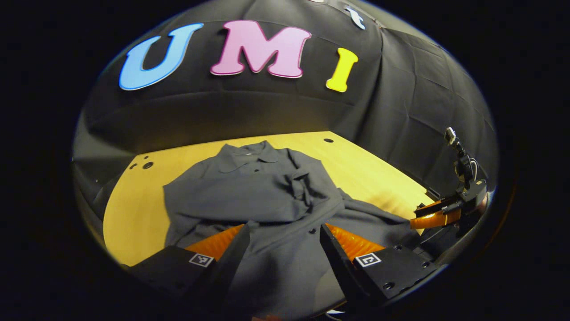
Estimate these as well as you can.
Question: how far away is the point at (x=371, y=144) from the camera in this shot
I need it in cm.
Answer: 74 cm

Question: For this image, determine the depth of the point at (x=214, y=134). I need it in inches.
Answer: 22 in

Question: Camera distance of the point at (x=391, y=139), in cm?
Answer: 67 cm

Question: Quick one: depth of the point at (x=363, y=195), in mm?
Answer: 366 mm

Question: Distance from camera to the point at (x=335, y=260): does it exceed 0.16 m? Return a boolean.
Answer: false

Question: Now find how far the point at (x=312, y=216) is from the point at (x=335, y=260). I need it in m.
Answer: 0.16 m

